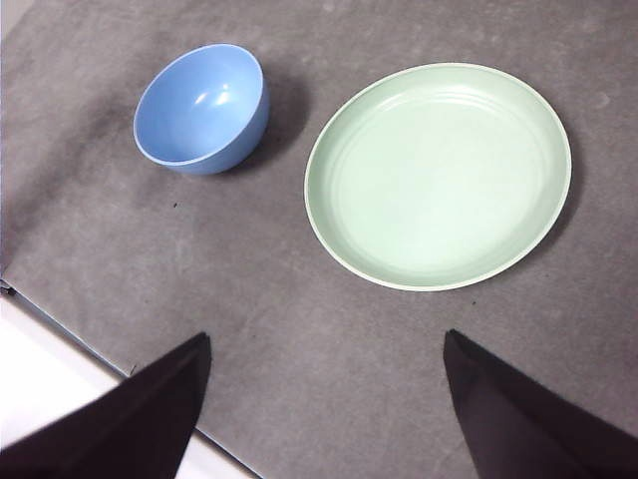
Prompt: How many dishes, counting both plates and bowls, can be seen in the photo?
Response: There are two dishes in the photo.

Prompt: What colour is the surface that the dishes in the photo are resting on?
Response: The dishes are resting on a dark grey surface.

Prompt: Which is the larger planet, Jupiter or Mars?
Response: Jupiter is larger than Mars.

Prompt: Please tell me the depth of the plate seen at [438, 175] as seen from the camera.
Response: Approximately 367 mm.

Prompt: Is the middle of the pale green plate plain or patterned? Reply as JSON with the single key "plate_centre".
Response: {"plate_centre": "plain"}

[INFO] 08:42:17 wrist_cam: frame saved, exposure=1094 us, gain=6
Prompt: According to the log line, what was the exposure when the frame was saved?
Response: The exposure was 1094 us.

